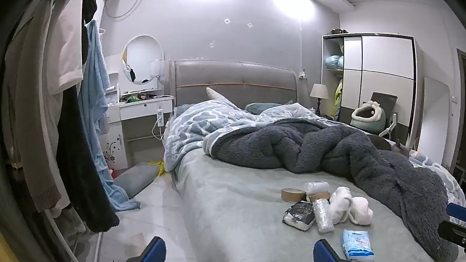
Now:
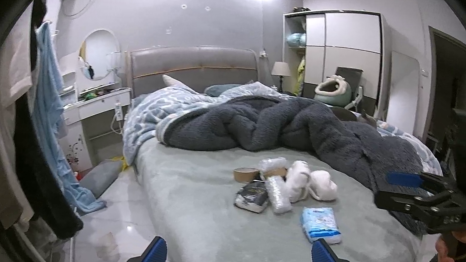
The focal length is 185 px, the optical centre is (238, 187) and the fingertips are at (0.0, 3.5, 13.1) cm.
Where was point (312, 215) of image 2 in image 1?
[351, 236]
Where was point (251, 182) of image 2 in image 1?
[298, 202]
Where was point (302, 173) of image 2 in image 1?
[345, 198]
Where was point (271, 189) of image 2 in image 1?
[318, 211]
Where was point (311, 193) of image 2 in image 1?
[350, 217]
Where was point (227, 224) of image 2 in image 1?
[275, 239]
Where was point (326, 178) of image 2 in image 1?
[364, 204]
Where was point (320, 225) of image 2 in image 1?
[357, 246]
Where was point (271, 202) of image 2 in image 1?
[317, 222]
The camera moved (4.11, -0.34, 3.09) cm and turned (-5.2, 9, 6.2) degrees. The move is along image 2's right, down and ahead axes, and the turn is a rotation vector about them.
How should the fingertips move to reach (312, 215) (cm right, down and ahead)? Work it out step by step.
Same point in image 1: (351, 236)
Lens distortion: too large to triangulate
Depth ≈ 27.6 cm
Right of the camera ≈ 11.9 cm
Down from the camera ≈ 4.5 cm
Offset = (right, down, depth) - fingertips = (11.9, 4.5, 27.6) - (0.0, 3.5, 13.1) = (11.9, 1.0, 14.5) cm
Would the fingertips close on that exact spot? no
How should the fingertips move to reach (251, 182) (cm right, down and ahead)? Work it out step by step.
Same point in image 1: (298, 202)
Lens distortion: too large to triangulate
Depth ≈ 36.2 cm
Right of the camera = (x - centre x) * depth / focal length = (251 - 238) * 36.2 / 185 = 2.5 cm
Down from the camera = (y - centre y) * depth / focal length = (182 - 187) * 36.2 / 185 = -1.0 cm
Offset = (right, down, depth) - fingertips = (2.5, -1.0, 36.2) - (0.0, 3.5, 13.1) = (2.5, -4.5, 23.1) cm
Would the fingertips close on that exact spot? no
